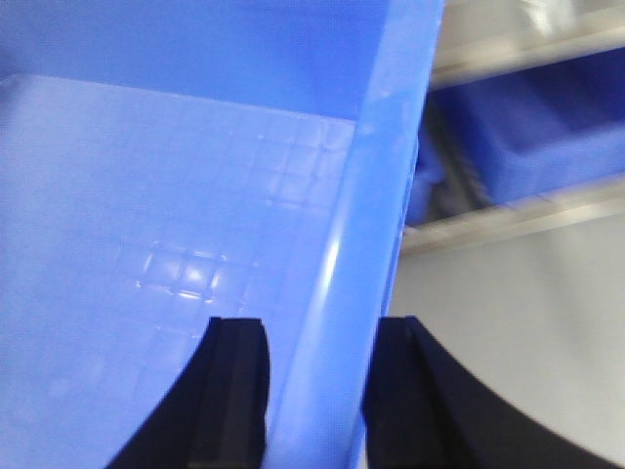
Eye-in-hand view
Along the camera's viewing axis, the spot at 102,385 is 0.266 m out.
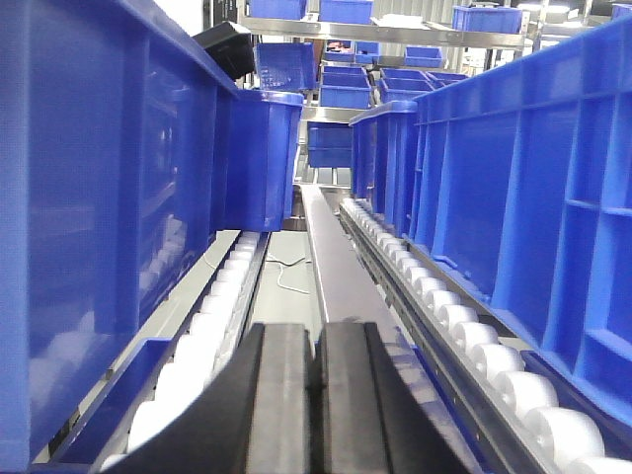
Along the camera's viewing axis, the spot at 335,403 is 0.078 m out.
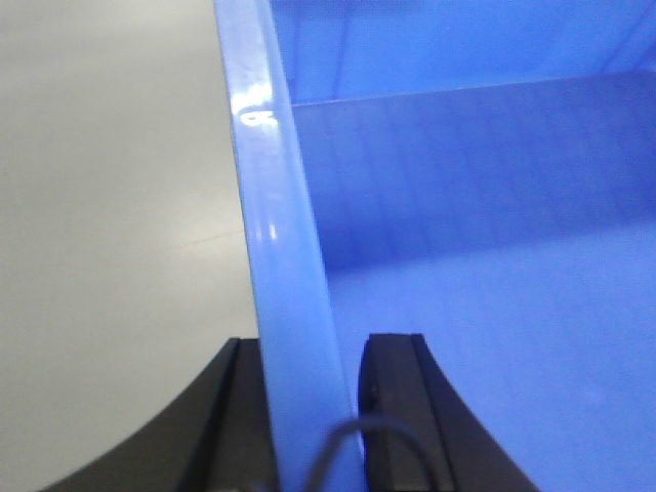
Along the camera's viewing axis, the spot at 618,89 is 0.363 m out.
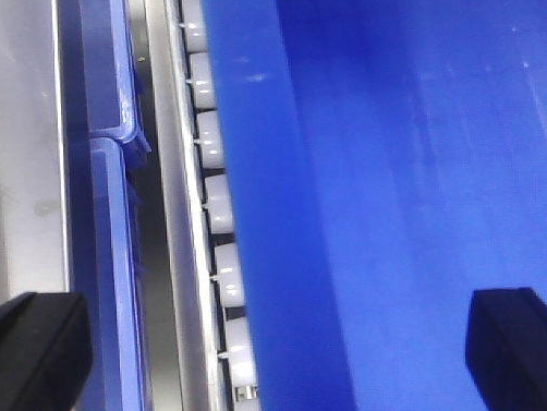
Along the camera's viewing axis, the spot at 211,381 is 0.291 m out.
